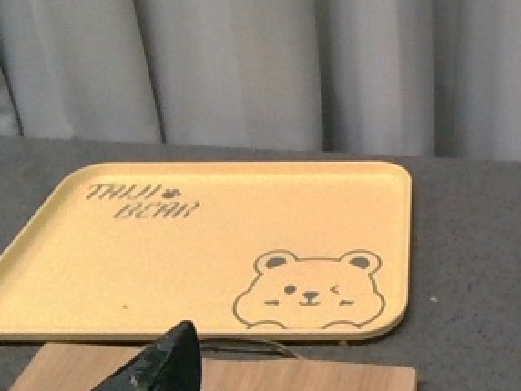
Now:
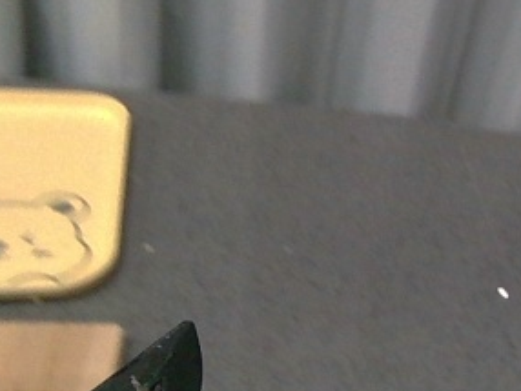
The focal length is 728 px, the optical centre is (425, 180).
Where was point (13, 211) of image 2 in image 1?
[322, 266]
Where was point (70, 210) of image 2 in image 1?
[366, 264]
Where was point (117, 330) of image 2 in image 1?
[412, 373]
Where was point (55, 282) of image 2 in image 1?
[357, 328]
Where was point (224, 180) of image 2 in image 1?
[498, 237]
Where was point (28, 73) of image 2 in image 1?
[326, 147]
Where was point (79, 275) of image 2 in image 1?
[376, 322]
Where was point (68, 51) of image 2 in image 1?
[359, 125]
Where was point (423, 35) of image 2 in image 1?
out of view
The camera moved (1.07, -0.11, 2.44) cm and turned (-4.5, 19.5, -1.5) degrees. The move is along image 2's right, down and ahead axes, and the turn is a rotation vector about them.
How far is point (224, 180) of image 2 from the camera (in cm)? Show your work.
In image 1: (498, 237)
Lens distortion: small
With the camera's turn undone = (498, 237) rotated by (4.5, -19.5, 1.5) degrees = (246, 178)
Disparity in x = 246 - 224 = 22 px
Pixels from centre = 246 - 425 = -179 px
Depth = (focal length · move right - pixels from centre · move ahead) / disparity = (728 · 1.07 - (-179) · 2.44) / 22 = (778.96 - (-436.76)) / 22 = 1215.72 / 22 = 55.3 cm
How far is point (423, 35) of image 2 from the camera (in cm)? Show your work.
In image 1: out of view, so can't triangulate
Depth ≈ 66.5 cm
